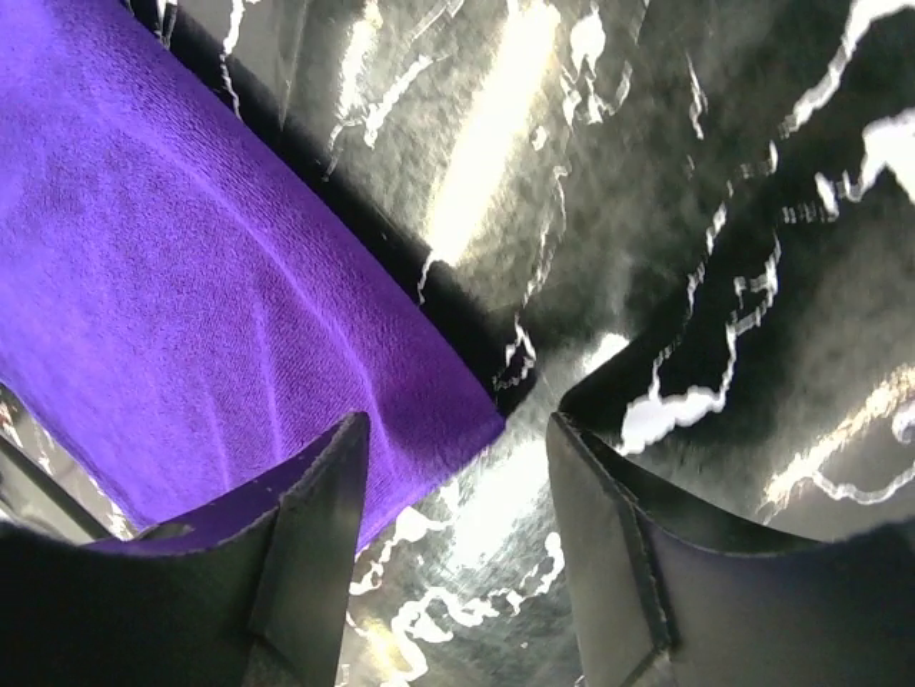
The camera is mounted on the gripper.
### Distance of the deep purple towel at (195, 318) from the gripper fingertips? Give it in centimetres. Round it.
about 12 cm

